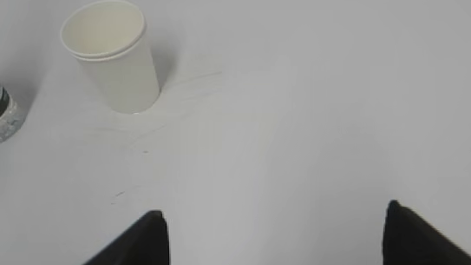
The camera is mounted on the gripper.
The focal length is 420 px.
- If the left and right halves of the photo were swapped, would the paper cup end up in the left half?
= no
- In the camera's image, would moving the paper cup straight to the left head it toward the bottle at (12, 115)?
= yes
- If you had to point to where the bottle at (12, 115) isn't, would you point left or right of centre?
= right
